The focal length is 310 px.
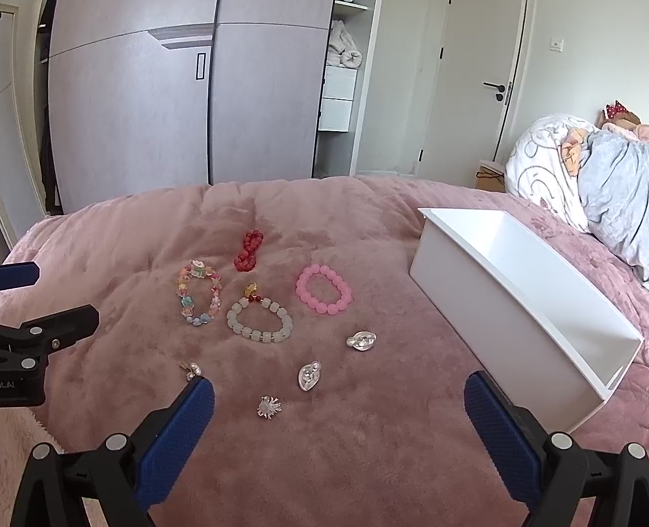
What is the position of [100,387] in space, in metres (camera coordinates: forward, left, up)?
(0.203, 0.199, -0.103)

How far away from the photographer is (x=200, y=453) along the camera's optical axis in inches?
7.28

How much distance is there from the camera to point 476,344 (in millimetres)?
298

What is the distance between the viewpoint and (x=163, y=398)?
0.210 m

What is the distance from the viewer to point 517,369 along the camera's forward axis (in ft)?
0.805

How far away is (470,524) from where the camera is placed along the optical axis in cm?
14.6

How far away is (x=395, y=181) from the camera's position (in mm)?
614

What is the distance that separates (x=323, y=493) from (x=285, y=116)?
1.667m

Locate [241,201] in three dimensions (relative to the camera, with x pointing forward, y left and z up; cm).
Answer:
(48.8, 13.5, 10.1)

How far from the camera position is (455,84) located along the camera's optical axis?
6.281 ft

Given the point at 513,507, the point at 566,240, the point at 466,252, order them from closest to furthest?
the point at 513,507 < the point at 466,252 < the point at 566,240

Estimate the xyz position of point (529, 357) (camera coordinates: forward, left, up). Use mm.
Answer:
(229, -187, -83)

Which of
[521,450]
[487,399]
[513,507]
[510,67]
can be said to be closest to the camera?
[521,450]

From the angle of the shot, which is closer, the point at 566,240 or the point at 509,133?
the point at 566,240

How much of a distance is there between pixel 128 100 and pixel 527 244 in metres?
1.661

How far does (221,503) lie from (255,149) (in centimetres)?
164.6

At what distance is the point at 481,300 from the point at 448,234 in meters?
0.079

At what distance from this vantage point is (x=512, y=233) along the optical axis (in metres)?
0.399

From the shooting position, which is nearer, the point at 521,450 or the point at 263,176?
the point at 521,450

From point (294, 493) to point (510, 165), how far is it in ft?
3.556

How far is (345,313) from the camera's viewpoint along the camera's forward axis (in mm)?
331

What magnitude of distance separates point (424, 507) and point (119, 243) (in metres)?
0.469

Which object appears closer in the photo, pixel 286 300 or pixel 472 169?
pixel 286 300
